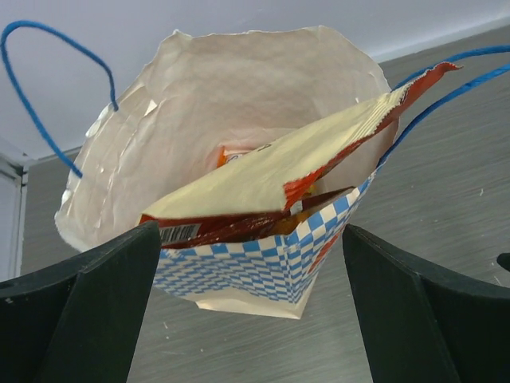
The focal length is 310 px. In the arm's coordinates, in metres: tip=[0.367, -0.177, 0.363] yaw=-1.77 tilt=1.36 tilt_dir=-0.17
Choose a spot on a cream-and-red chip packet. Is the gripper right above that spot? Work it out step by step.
Cream-and-red chip packet: pixel (236, 203)
Spot straight below the gripper: (275, 301)
Offset right in the picture ≈ -0.012 m
Offset up in the picture ≈ 0.024 m
Picture right, in the arm's axes = (cos(yaw), sin(yaw)) = (cos(-1.77), sin(-1.77)) = (-0.198, -0.980)
Picture up, in the arm's axes = (-sin(yaw), cos(yaw)) = (0.980, -0.198)
Move = offset right × picture right + offset up × picture up = -0.012 × (-0.198, -0.980) + 0.024 × (0.980, -0.198) = (0.026, 0.007) m
New position = tip + move = (0.367, -0.177) + (0.026, 0.007) = (0.393, -0.170) m
Length of the move = √(0.026² + 0.007²) = 0.027 m
Lined up (within 0.02 m)? 0.027 ≥ 0.02, so no
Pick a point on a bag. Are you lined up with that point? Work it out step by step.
Bag: pixel (213, 92)
Spot straight below the gripper: (275, 301)
Offset right in the picture ≈ -0.073 m
Offset up in the picture ≈ 0.251 m
Picture right, in the arm's axes = (cos(yaw), sin(yaw)) = (cos(-1.77), sin(-1.77)) = (-0.198, -0.980)
Picture up, in the arm's axes = (-sin(yaw), cos(yaw)) = (0.980, -0.198)
Move = offset right × picture right + offset up × picture up = -0.073 × (-0.198, -0.980) + 0.251 × (0.980, -0.198) = (0.260, 0.022) m
New position = tip + move = (0.367, -0.177) + (0.260, 0.022) = (0.627, -0.155) m
Length of the move = √(0.260² + 0.022²) = 0.261 m
Lined up (within 0.02 m)? 0.261 ≥ 0.02, so no
